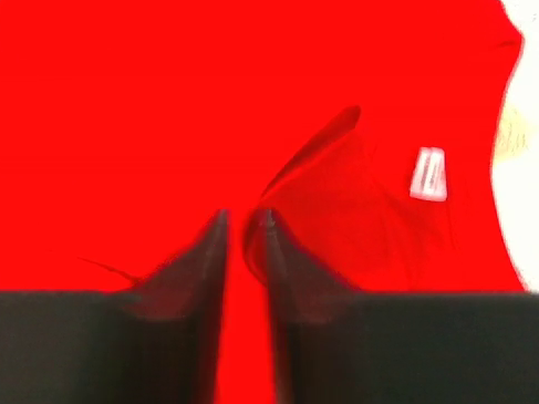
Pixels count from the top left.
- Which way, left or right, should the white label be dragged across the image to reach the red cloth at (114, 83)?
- left
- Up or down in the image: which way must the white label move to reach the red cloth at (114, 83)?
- up
